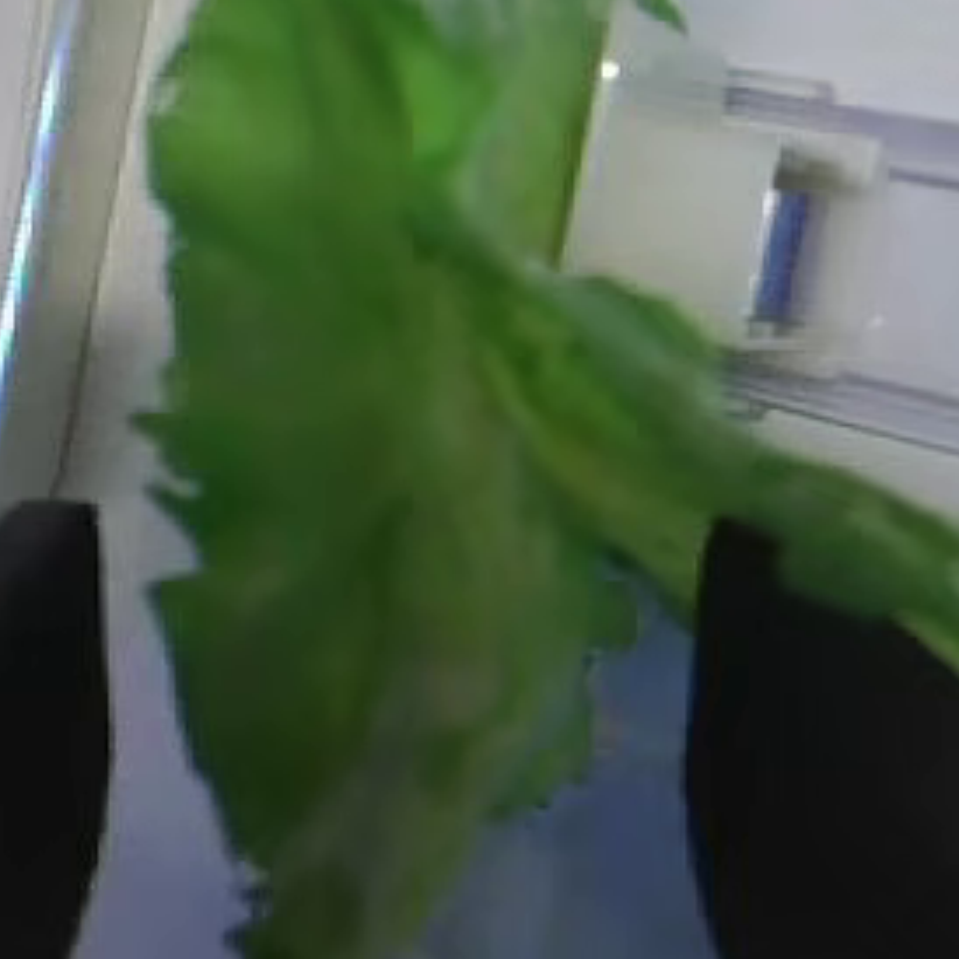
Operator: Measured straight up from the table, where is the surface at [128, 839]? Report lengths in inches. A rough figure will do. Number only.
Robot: 0
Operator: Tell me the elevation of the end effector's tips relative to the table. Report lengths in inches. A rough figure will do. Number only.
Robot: 3
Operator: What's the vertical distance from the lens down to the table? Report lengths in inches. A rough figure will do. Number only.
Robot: 7
